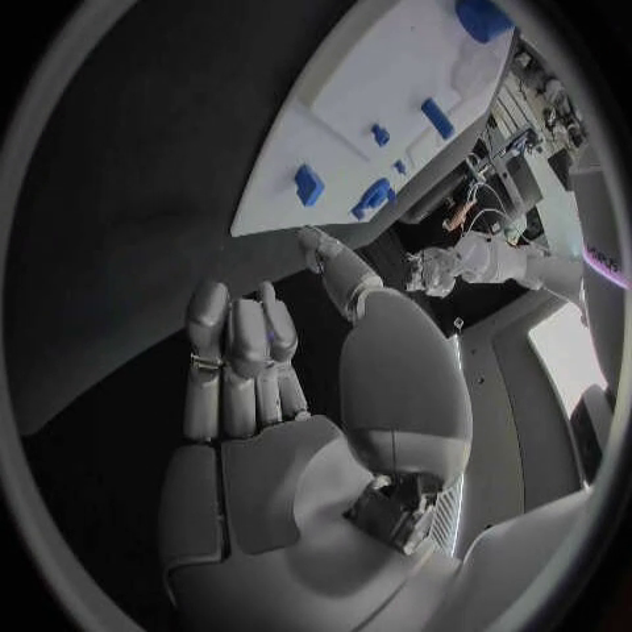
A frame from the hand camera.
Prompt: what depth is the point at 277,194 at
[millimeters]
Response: 148 mm

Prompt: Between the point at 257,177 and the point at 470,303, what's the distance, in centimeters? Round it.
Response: 358 cm

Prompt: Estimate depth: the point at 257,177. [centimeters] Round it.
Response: 12 cm

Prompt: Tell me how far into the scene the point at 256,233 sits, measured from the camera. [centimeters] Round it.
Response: 19 cm

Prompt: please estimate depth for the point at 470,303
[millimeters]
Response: 2331 mm

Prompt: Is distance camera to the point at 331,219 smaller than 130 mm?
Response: no

